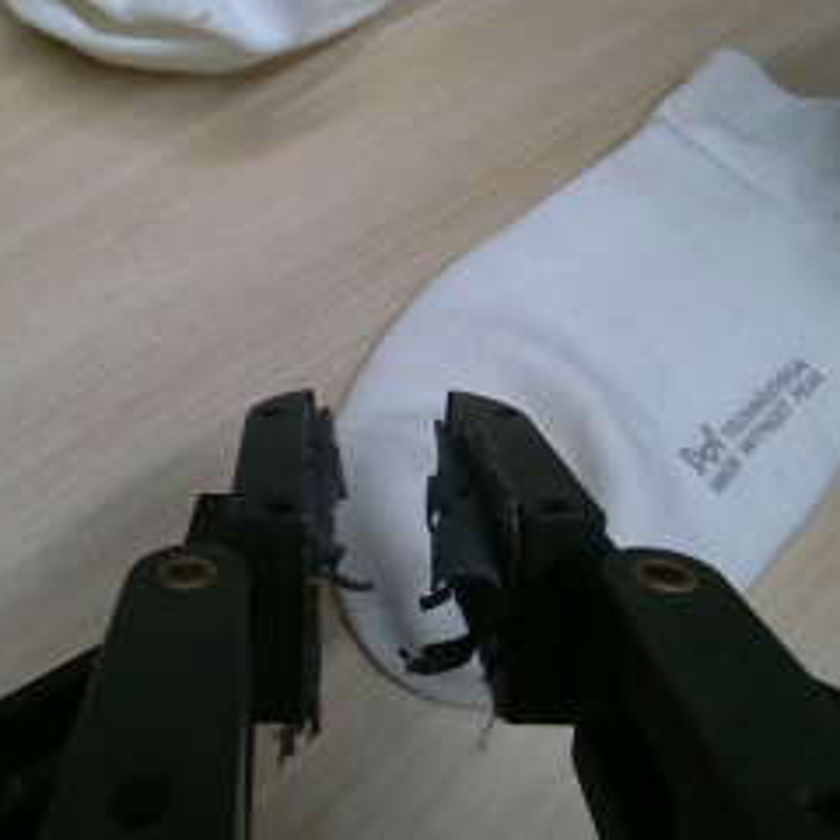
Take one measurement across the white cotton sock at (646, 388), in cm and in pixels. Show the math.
Real size ≈ 7.9 cm
Endpoints: (502, 236), (786, 536)
Size in the image = sqrt((786 - 502)^2 + (536 - 236)^2) = 413 px
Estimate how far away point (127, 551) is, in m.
0.12
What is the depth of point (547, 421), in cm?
13.9
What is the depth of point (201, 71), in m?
0.15
